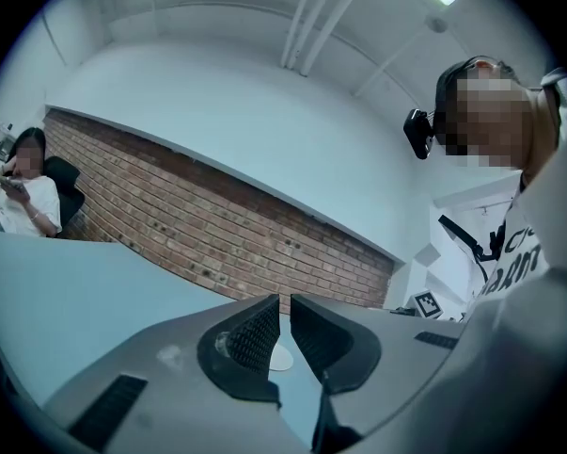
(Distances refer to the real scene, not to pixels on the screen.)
1. How long would a straight line from the spot at column 193, row 109 to the spot at column 273, row 186 be?
around 74.4 cm
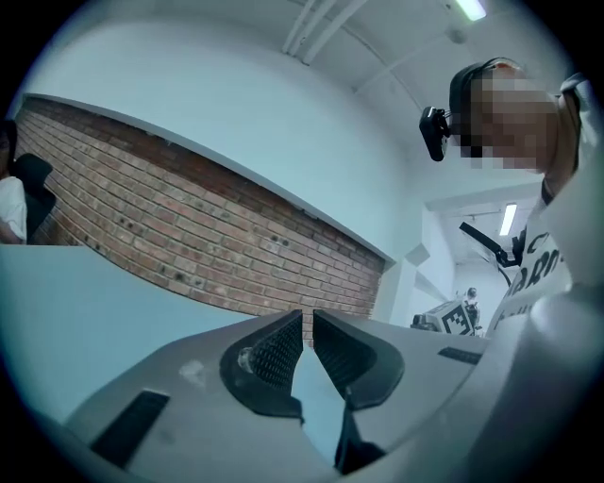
2. How long would a straight line from the spot at column 286, row 158 to the spot at column 329, row 196 be?
around 32.3 cm
